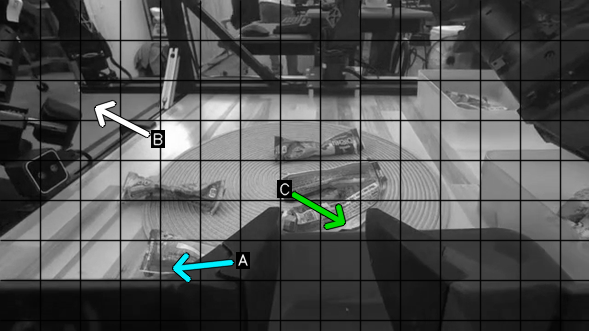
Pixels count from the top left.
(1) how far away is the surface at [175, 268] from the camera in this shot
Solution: approximately 0.24 metres
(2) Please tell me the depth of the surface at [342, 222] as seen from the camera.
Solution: approximately 0.30 metres
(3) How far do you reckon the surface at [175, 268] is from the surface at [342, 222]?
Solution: approximately 0.16 metres
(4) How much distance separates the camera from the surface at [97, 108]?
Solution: approximately 0.69 metres
